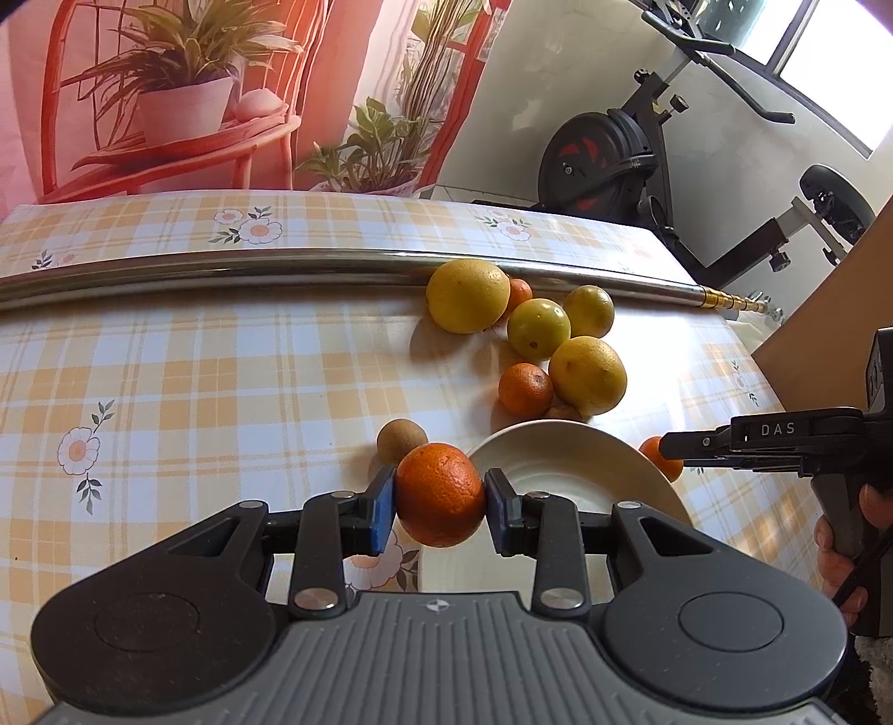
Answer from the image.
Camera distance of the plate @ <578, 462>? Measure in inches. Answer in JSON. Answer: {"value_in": 10.2}
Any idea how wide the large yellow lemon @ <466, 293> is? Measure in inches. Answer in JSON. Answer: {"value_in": 2.3}
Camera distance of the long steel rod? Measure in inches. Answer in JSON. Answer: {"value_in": 9.8}
